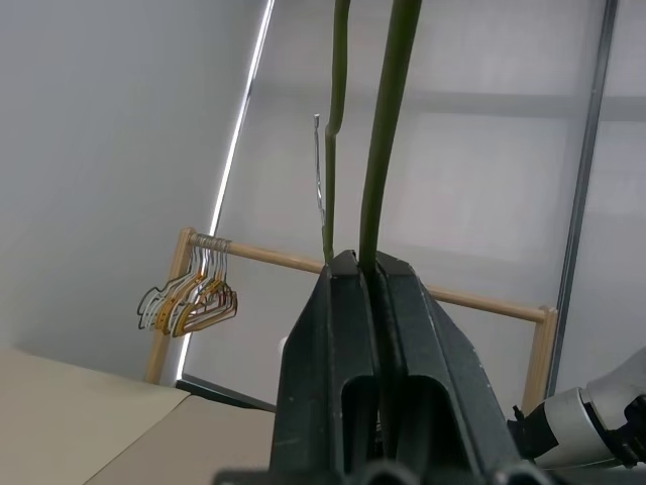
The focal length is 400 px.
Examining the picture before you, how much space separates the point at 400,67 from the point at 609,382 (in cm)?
37.6

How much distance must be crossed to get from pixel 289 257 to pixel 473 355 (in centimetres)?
78.1

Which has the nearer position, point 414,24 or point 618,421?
point 414,24

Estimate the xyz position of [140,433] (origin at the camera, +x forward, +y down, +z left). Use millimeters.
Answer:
(589, 282, 273)

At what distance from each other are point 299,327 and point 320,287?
0.011 meters

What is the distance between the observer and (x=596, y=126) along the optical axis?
1.233m

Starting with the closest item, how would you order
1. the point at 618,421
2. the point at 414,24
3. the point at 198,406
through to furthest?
the point at 414,24 → the point at 618,421 → the point at 198,406

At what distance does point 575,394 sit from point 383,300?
0.358m

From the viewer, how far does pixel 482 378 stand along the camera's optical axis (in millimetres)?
64

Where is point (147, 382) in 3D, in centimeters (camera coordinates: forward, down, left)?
(81.2, 28.1, 36.1)

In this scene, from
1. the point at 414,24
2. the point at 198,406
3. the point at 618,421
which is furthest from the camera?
the point at 198,406

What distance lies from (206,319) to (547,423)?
649 mm

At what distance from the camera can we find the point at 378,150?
73mm

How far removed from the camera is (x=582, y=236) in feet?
4.029

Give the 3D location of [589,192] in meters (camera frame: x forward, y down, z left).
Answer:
(1.229, -0.170, -0.841)

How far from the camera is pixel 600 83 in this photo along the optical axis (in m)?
1.233

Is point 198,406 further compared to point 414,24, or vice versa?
point 198,406

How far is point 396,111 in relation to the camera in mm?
67

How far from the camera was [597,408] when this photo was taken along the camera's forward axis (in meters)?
0.319

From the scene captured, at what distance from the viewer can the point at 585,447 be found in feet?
1.036

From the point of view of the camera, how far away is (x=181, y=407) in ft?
2.401

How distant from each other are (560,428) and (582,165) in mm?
1169
